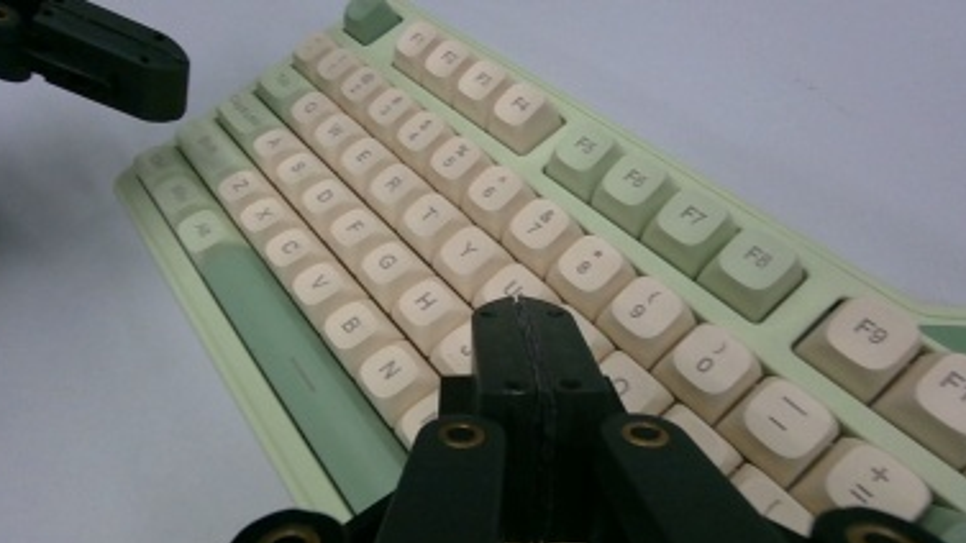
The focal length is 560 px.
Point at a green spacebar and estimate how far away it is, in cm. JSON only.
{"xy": [357, 449], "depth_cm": 13.5}
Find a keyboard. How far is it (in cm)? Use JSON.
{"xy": [395, 188], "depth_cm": 17.9}
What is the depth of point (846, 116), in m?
0.190
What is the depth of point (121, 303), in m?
0.210
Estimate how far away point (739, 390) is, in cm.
12.4
